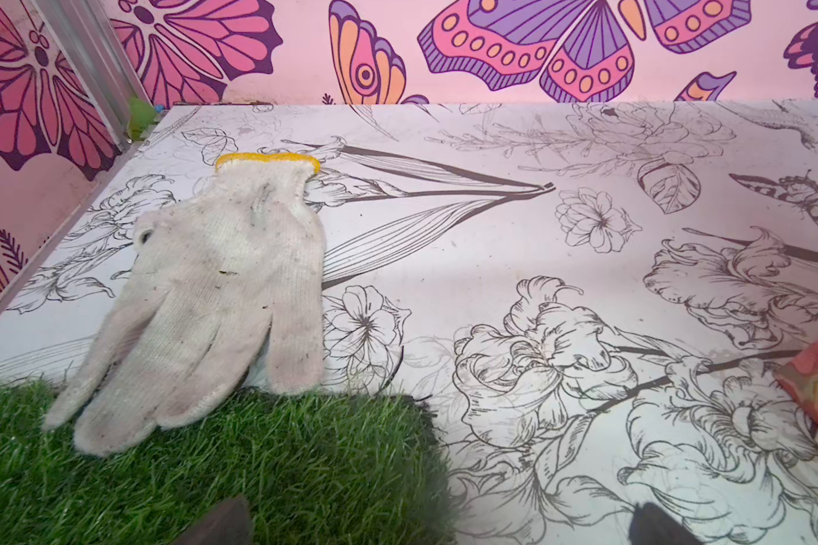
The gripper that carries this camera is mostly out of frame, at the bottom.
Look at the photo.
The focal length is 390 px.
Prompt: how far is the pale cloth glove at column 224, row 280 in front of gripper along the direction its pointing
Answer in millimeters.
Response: 145 mm

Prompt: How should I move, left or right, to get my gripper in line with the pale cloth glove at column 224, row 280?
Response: left

